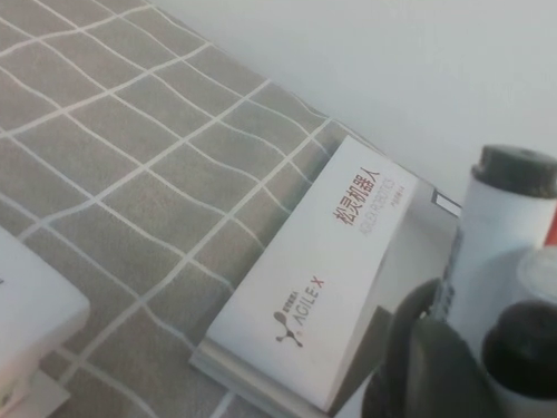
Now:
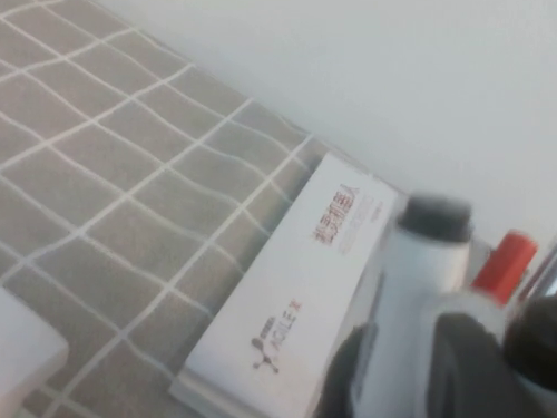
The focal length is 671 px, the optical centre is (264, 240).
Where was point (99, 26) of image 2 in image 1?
[116, 2]
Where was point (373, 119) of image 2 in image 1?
[394, 104]
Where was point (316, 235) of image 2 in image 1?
[337, 216]
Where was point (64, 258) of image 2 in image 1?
[81, 223]
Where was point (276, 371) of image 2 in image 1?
[300, 346]
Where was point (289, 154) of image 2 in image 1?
[308, 136]
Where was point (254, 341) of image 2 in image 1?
[277, 315]
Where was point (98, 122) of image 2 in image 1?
[115, 93]
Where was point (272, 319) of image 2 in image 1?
[294, 294]
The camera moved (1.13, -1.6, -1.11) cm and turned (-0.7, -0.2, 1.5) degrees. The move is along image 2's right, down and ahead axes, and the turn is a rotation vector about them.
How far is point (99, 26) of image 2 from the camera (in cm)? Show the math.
Match in image 1: (116, 2)
Lens distortion: small
With the camera's turn undone = (116, 2) rotated by (0.7, 0.2, -1.5) degrees = (112, -3)
Shift in y = -3 − 26 = -29 px
Pixels from centre = -3 − 240 = -243 px
Depth = (focal length × move down − pixels from centre × move ahead) ÷ shift = (671 × (-1.6) − (-243) × (-1.11)) ÷ (-29) = (-1073.6 − 269.73) ÷ (-29) = -1343.33 ÷ (-29) = 46.3 cm
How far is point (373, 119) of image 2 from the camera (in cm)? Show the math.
Match in image 1: (394, 104)
Lens distortion: small
With the camera's turn undone = (394, 104) rotated by (0.7, 0.2, -1.5) degrees = (393, 92)
Shift in y = 92 − 119 = -27 px
Pixels from centre = 92 − 240 = -148 px
Depth = (focal length × move down − pixels from centre × move ahead) ÷ shift = (671 × (-1.6) − (-148) × (-1.11)) ÷ (-27) = (-1073.6 − 164.28) ÷ (-27) = -1237.88 ÷ (-27) = 45.8 cm
